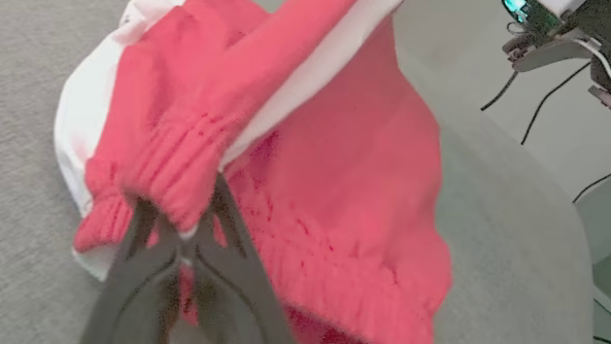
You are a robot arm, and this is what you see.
<question>Along the viewing direction, how far away is the spot at [515, 280]? Roughly is fine.</question>
<answer>346 millimeters.</answer>
<question>Along the viewing direction, how far away is the spot at [32, 256]? Roughly is fine.</question>
<answer>143 millimeters.</answer>
<question>Along the viewing direction, how far away is the spot at [43, 113]? Roughly is fine.</question>
<answer>183 millimeters.</answer>
<question>Along the viewing direction, how far away is the spot at [26, 10]? Roughly is fine.</question>
<answer>226 millimeters.</answer>
<question>Along the viewing direction, how far away is the spot at [32, 41]? Roughly is fine.</question>
<answer>211 millimeters.</answer>
<question>Along the viewing direction, how far away is the spot at [542, 275]? Roughly is fine.</question>
<answer>375 millimeters.</answer>
<question>What's the length of the vector from the spot at [32, 41] to the spot at [542, 275]? Roughly is fine.</question>
<answer>346 millimeters.</answer>
<question>Could you estimate how far the spot at [56, 41] is from the camera? Roughly is fine.</question>
<answer>221 millimeters.</answer>
